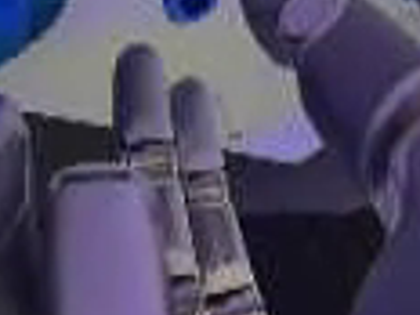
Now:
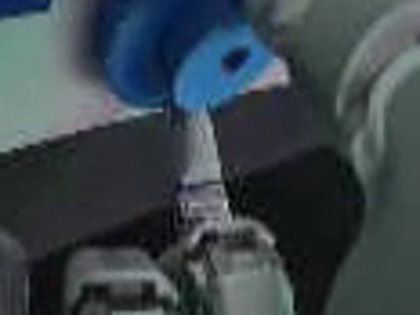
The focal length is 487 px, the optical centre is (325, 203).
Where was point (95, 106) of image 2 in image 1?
out of view
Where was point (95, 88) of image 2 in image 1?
out of view
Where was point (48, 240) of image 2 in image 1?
out of view
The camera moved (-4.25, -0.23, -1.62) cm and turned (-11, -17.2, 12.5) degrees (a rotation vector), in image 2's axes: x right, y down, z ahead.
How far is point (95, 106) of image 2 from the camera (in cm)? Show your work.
Match in image 1: out of view, so can't triangulate
Estimated depth ≈ 13.9 cm
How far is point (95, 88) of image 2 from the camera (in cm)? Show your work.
Match in image 1: out of view, so can't triangulate
Estimated depth ≈ 13.2 cm
